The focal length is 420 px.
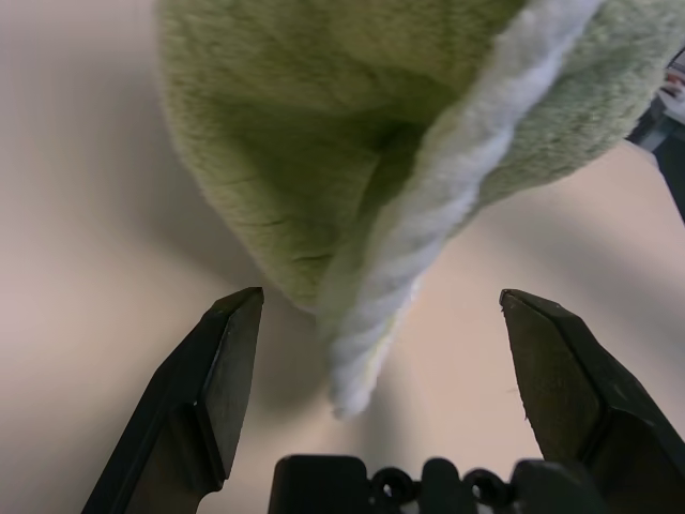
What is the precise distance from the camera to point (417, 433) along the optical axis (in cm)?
16.2

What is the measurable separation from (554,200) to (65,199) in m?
0.361

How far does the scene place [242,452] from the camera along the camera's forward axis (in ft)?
0.437

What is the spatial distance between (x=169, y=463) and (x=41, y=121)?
0.210 m

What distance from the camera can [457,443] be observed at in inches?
6.48

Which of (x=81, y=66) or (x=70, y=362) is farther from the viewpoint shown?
(x=81, y=66)

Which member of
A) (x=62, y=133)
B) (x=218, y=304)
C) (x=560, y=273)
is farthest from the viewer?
(x=560, y=273)

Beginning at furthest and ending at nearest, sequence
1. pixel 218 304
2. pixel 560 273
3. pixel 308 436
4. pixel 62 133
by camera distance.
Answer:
pixel 560 273 > pixel 62 133 > pixel 308 436 > pixel 218 304

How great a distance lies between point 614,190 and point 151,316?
477mm

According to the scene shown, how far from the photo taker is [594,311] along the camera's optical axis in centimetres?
26.8

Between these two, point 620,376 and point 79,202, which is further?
point 79,202

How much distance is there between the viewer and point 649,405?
0.236ft

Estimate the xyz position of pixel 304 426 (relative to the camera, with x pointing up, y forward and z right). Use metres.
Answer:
(-0.058, 0.147, -0.014)

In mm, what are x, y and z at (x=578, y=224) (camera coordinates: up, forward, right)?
(30, 354, 197)

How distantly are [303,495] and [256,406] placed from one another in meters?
0.092

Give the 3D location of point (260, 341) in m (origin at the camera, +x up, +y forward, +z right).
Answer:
(-0.032, 0.164, -0.033)

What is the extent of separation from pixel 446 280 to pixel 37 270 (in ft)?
0.618

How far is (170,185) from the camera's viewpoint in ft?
0.677

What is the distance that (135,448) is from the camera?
0.214 feet

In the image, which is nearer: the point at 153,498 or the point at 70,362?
the point at 153,498

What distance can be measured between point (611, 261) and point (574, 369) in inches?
11.54

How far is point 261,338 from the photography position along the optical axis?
0.541 ft

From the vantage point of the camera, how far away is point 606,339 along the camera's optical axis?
9.85 inches
